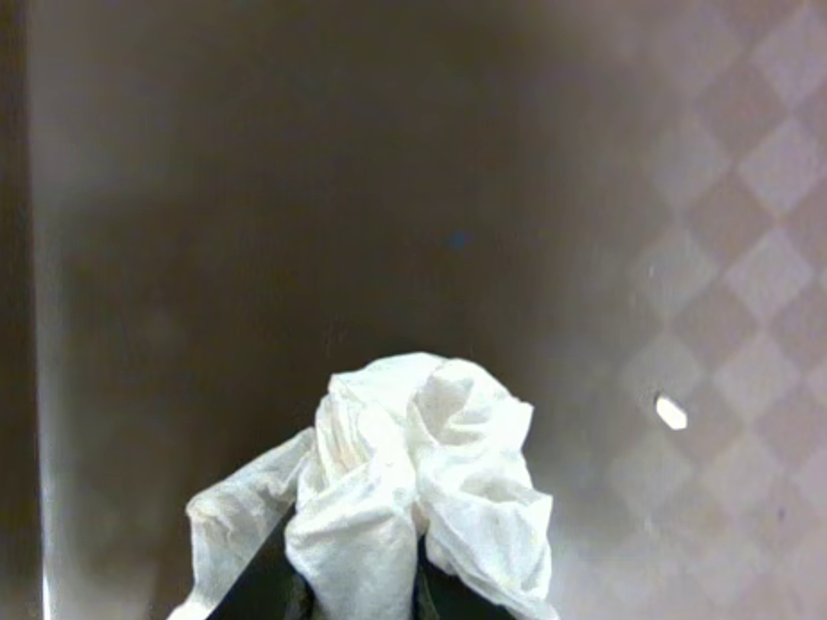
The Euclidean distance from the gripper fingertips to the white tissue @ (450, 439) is 25 mm.
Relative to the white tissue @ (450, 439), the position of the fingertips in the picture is lower.
